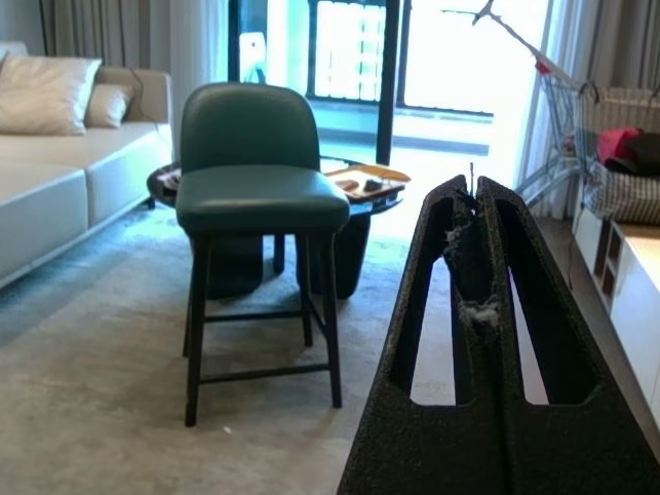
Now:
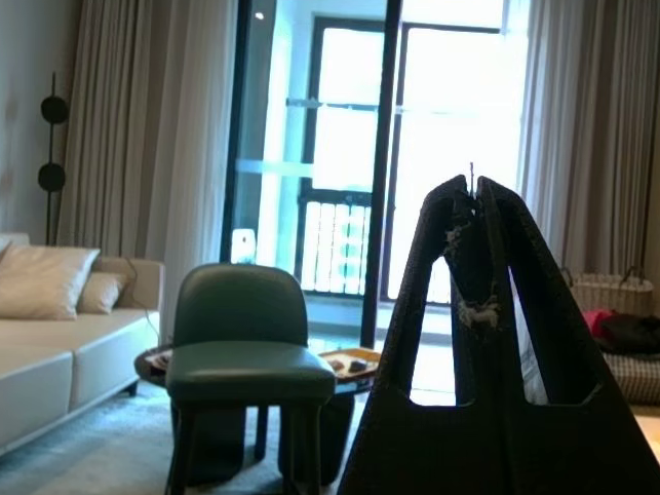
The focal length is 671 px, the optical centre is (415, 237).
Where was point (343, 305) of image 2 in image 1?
[358, 111]
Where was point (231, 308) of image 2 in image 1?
[238, 132]
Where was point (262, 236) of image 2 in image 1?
[272, 40]
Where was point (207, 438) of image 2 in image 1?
[226, 252]
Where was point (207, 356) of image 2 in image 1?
[217, 184]
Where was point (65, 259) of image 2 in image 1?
[66, 70]
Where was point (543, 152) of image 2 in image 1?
out of view
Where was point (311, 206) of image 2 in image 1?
[323, 6]
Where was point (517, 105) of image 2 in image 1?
out of view
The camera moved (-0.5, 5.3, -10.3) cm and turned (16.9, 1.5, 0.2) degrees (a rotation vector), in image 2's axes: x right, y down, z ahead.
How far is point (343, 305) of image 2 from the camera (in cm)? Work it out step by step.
Same point in image 1: (358, 111)
Lens distortion: small
With the camera's turn undone = (358, 111) rotated by (-16.9, -1.5, -0.2) degrees = (341, 311)
Disparity in y = 311 - 305 = 6 px, too small to triangulate
Depth ≈ 431.9 cm
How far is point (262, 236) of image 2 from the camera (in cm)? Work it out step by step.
Same point in image 1: (272, 40)
Lens distortion: small
With the camera's turn undone = (272, 40) rotated by (-16.9, -1.5, -0.2) degrees = (259, 243)
Disparity in y = 243 - 236 = 7 px, too small to triangulate
Depth ≈ 430.9 cm
